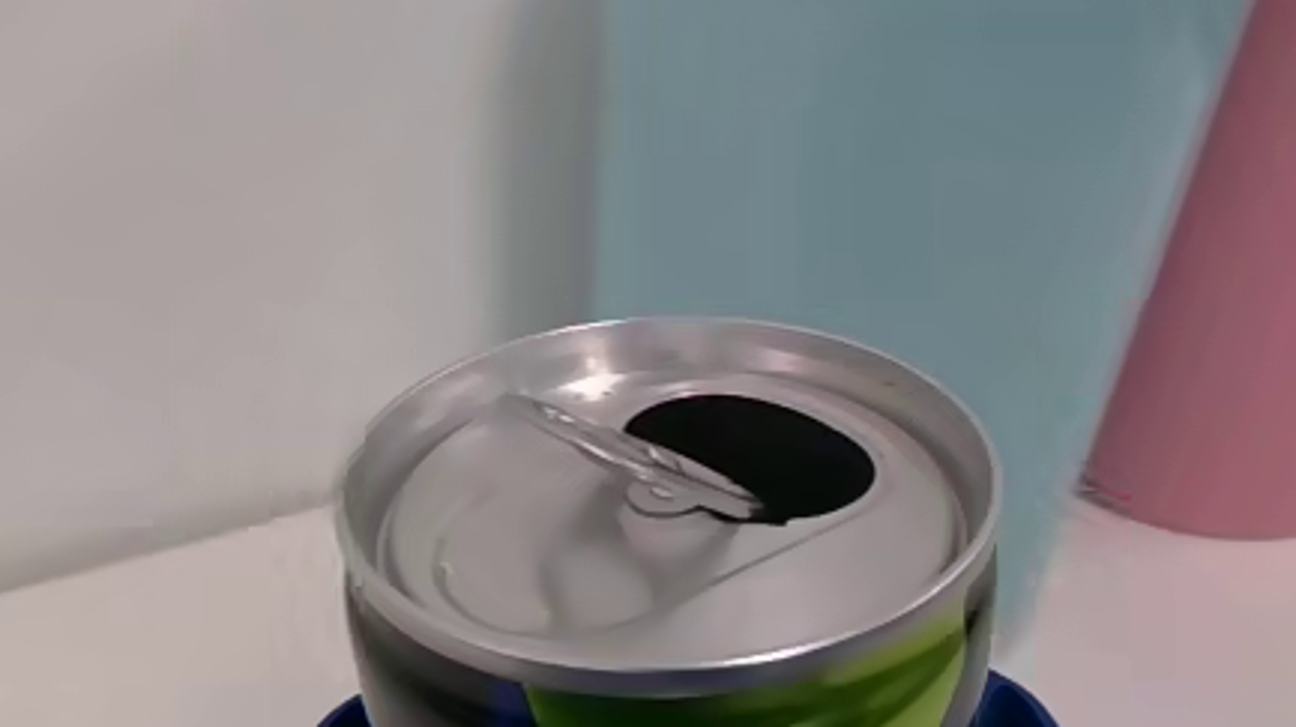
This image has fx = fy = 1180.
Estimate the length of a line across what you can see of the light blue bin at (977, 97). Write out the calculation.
Physical size ~ 14.1 cm
Edge pixels: (609, 27), (1161, 243)
Size in pixels = sqrt((1161 - 609)**2 + (243 - 27)**2) = 593 px
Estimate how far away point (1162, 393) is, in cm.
38.7
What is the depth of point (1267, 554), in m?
0.404
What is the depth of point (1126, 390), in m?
0.394
